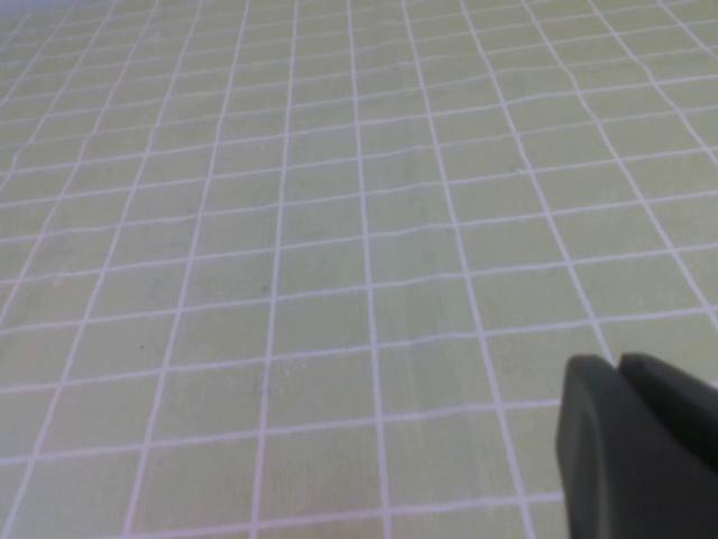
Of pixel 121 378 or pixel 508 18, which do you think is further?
pixel 508 18

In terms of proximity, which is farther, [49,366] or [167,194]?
[167,194]

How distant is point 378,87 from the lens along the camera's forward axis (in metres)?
0.525

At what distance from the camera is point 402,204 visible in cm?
40.9

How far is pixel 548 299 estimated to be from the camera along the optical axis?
0.336 m

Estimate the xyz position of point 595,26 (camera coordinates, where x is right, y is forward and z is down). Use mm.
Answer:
(191, 552, -207)

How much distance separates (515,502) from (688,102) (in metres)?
0.319

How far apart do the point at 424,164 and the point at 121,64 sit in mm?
328

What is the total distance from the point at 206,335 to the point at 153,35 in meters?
0.421

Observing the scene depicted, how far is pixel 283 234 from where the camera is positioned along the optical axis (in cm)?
40.2

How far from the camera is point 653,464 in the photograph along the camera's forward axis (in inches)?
3.17

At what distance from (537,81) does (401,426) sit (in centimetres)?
31.4

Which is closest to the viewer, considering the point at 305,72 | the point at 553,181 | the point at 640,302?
the point at 640,302

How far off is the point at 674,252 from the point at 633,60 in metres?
0.217

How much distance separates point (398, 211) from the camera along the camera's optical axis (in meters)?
0.404

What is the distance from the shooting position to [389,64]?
1.804 feet

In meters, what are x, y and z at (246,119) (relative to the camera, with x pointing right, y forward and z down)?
(-0.083, 0.510, -0.123)

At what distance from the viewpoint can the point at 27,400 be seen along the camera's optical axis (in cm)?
32.6

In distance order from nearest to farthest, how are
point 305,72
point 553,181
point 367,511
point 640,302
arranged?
point 367,511
point 640,302
point 553,181
point 305,72

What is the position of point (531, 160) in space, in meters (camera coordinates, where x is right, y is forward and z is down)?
(0.109, 0.425, -0.077)

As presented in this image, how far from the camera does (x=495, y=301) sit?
0.339m

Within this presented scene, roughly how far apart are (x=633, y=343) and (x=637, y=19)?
0.354 meters

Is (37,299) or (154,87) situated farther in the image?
(154,87)
